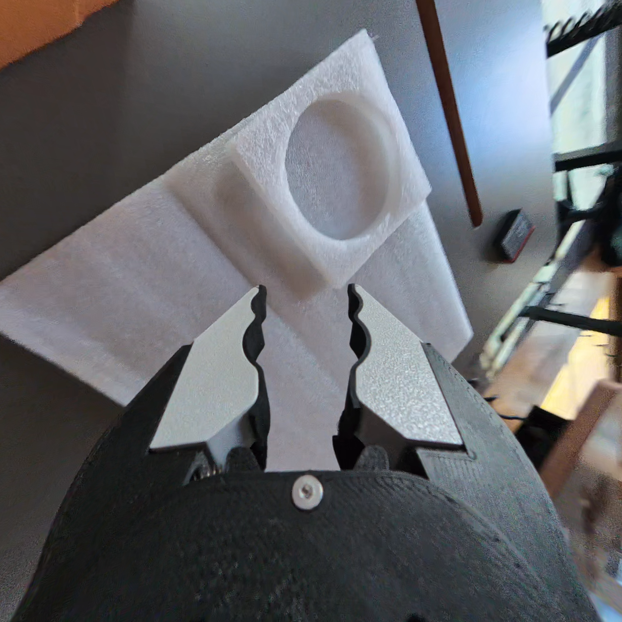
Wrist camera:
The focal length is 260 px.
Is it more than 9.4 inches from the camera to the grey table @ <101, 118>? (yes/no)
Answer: no
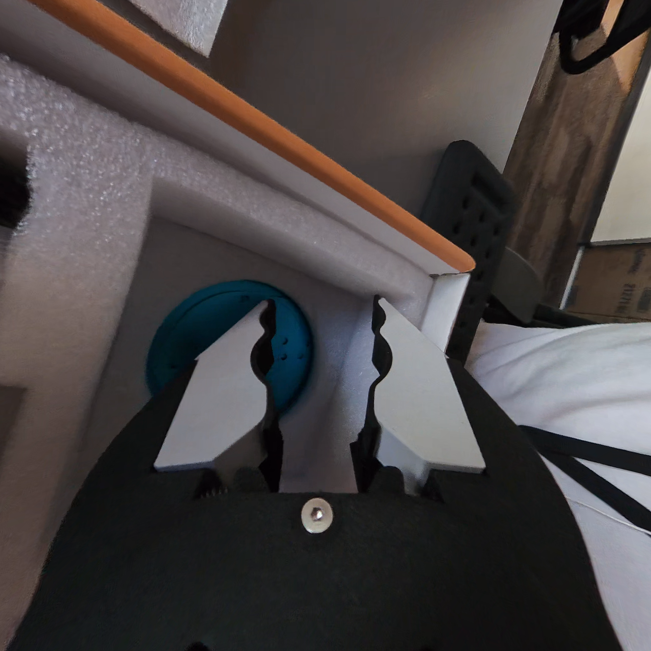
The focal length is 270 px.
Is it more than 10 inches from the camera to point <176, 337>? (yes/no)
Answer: no
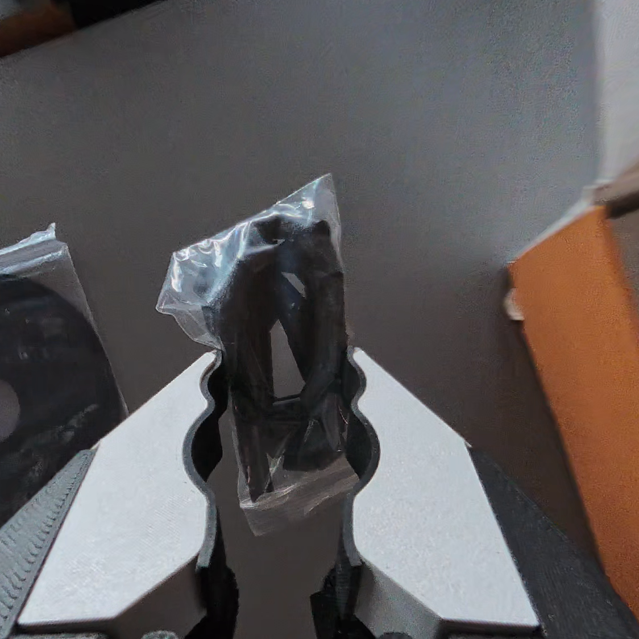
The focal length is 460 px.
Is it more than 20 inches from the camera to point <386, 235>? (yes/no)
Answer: no
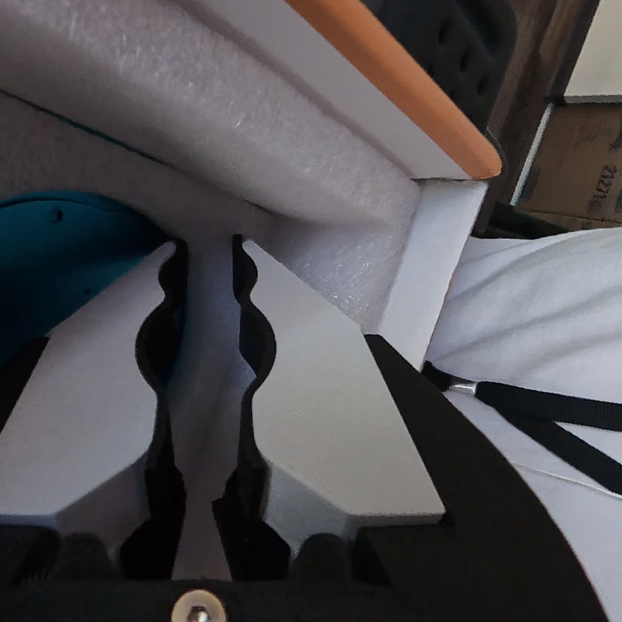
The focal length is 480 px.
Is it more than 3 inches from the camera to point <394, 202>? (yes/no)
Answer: yes
